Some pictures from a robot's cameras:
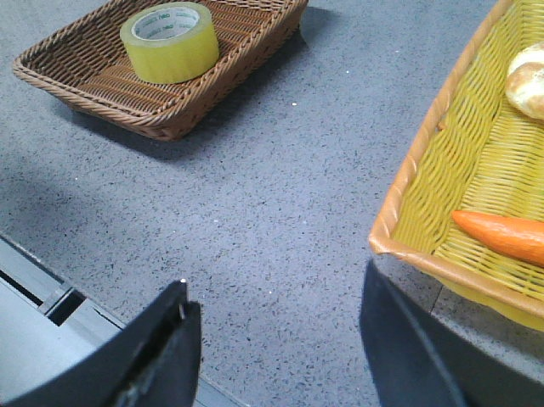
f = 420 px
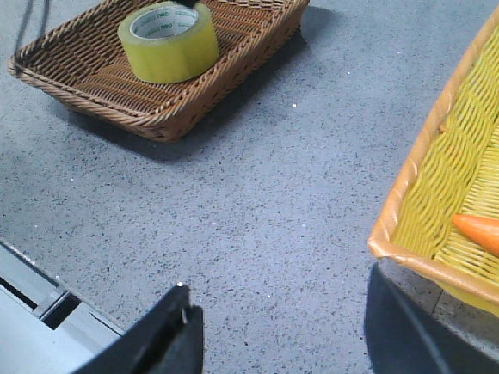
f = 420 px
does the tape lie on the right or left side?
left

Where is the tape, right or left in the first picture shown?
left

